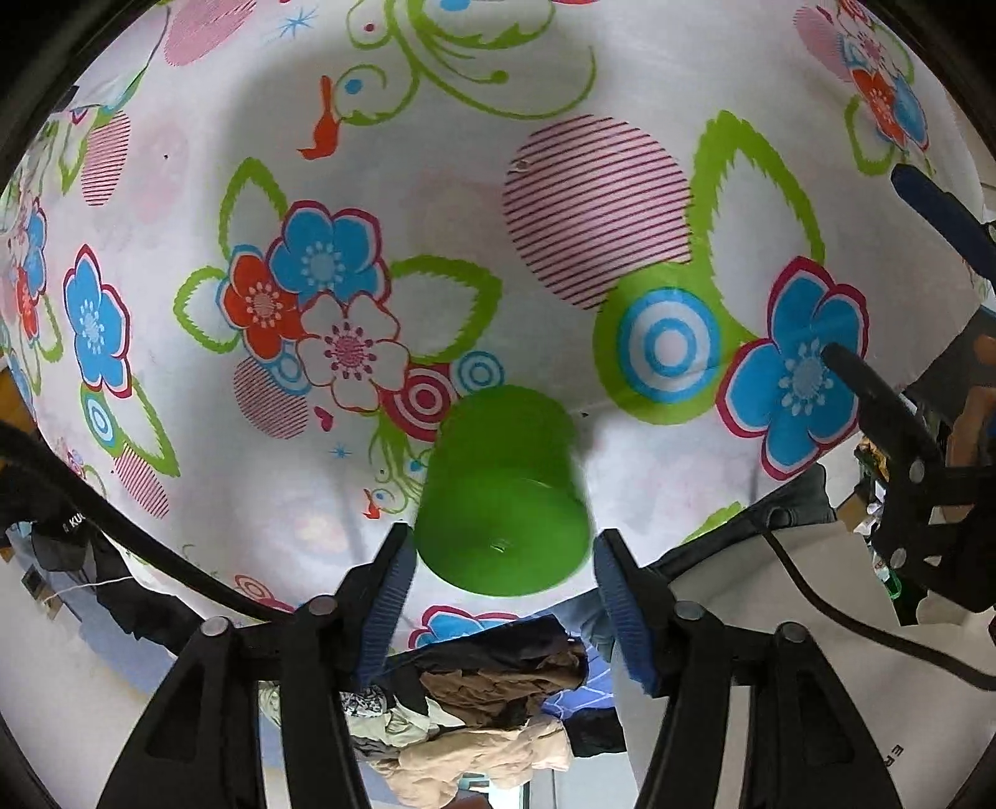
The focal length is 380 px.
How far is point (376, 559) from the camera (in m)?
0.096
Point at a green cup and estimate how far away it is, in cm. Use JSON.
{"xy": [503, 523], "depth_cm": 9.4}
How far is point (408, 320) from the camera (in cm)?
11.4
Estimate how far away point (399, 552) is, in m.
0.100
